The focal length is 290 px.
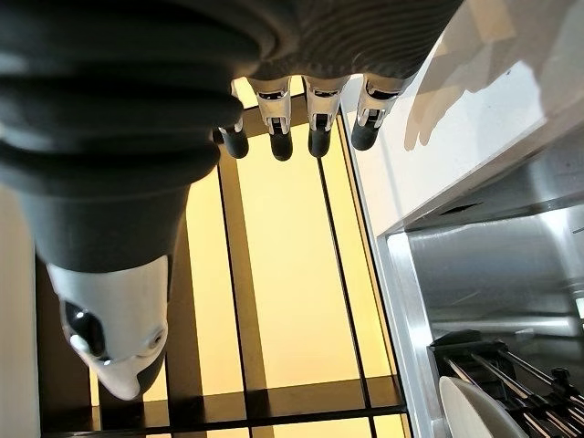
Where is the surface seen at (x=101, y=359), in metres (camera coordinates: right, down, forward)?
(-0.041, 0.030, 0.068)

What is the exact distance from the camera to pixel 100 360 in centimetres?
6.8

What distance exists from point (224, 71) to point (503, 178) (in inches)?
5.05

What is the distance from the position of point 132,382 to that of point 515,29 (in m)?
0.158

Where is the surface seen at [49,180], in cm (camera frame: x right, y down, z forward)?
(-3.6, -0.8, 4.6)

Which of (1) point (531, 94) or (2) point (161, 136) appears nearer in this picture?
(2) point (161, 136)

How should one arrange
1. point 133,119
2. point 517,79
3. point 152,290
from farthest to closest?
point 517,79 > point 152,290 > point 133,119

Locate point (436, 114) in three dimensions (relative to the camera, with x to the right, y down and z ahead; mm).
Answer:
(85, -63, 155)

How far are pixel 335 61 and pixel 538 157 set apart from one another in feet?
0.260

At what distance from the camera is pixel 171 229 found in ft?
0.211

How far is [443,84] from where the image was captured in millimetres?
143

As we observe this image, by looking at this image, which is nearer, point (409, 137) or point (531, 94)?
point (531, 94)

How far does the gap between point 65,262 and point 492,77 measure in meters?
0.146

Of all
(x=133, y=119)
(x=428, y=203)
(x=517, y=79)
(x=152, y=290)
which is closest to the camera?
(x=133, y=119)

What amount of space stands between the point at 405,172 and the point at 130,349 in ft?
0.677

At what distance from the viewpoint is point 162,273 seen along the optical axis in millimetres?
69

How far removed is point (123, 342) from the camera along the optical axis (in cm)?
6.9

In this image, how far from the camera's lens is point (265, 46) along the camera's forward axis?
6.5cm

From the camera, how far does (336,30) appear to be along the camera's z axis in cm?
7.0

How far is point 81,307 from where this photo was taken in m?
0.062

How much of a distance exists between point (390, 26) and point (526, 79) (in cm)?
5.6

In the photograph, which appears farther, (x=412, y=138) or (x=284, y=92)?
(x=412, y=138)

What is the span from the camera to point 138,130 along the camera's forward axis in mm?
47
